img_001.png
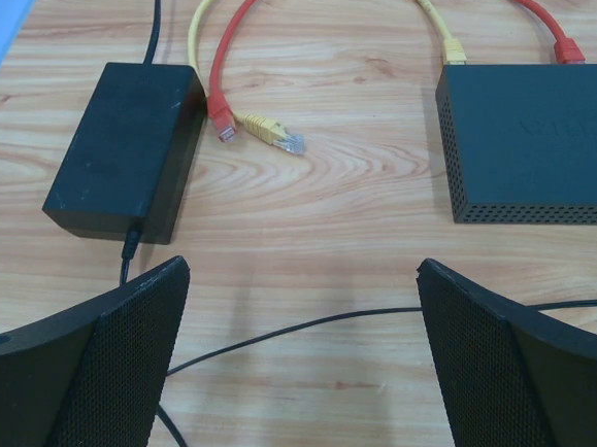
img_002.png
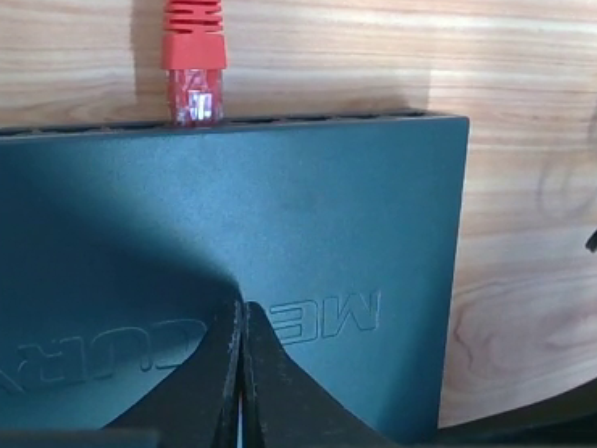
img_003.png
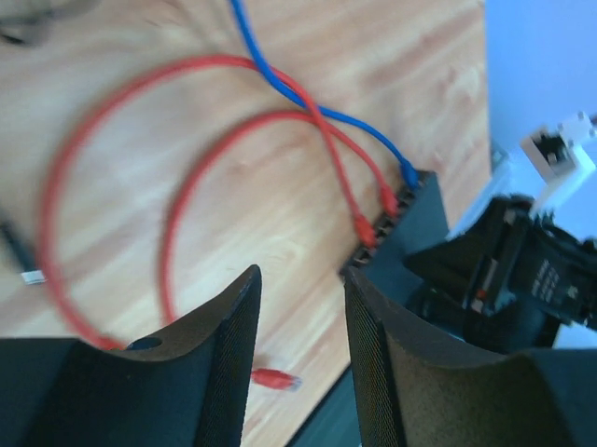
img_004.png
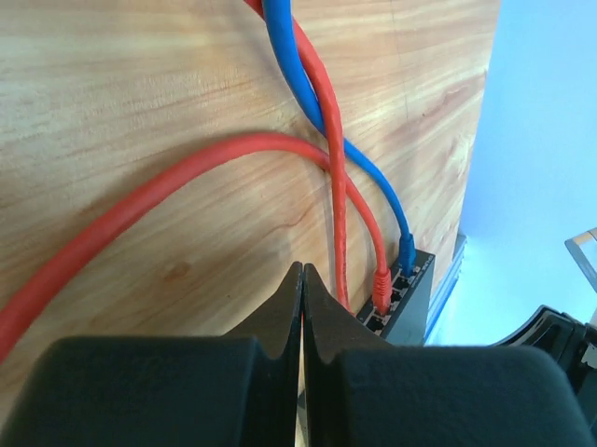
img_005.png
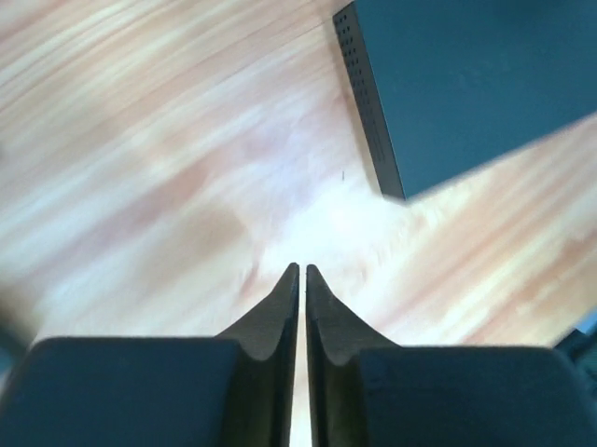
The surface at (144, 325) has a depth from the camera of 18.4 centimetres.
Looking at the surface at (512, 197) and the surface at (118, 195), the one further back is the surface at (512, 197).
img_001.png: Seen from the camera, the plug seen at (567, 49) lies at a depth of 25.7 centimetres.
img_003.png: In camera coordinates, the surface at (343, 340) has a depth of 38.3 centimetres.
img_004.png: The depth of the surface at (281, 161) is 13.7 centimetres.
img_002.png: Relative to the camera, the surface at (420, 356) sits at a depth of 17.9 centimetres.
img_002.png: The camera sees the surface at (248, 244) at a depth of 14.5 centimetres.
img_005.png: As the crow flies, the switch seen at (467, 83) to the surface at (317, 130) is 7.9 centimetres.
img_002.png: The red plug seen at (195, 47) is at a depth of 13.8 centimetres.
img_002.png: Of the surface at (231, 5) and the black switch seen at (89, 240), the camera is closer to the black switch seen at (89, 240).
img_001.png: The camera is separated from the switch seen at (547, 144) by 21.4 centimetres.
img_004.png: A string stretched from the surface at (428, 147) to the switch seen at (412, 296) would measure 11.7 centimetres.
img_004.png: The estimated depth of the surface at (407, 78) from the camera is 21.5 centimetres.
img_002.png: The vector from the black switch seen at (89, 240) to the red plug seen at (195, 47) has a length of 4.8 centimetres.
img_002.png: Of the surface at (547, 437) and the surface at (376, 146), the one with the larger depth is the surface at (547, 437).
